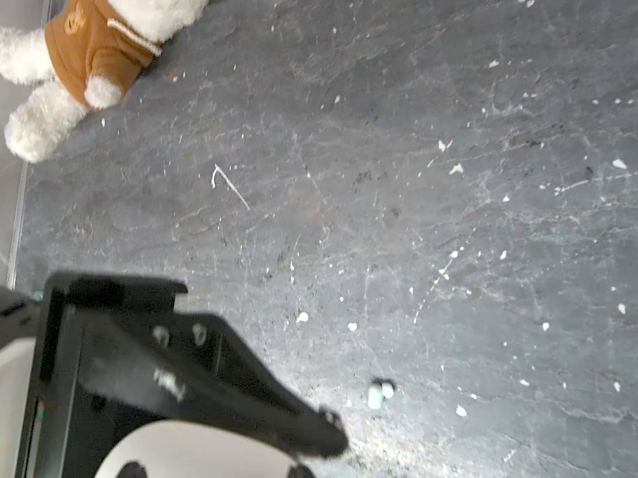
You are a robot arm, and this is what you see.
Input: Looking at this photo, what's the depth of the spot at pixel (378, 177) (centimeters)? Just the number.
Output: 45.4
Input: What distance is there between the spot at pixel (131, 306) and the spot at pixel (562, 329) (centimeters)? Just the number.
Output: 37.2
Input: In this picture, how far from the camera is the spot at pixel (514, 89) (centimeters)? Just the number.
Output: 42.7
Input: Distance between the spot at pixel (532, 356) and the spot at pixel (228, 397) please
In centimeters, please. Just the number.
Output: 35.8
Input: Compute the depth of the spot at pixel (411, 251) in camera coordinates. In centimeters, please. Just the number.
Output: 44.3
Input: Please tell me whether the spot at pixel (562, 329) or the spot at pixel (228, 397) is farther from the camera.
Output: spot at pixel (562, 329)
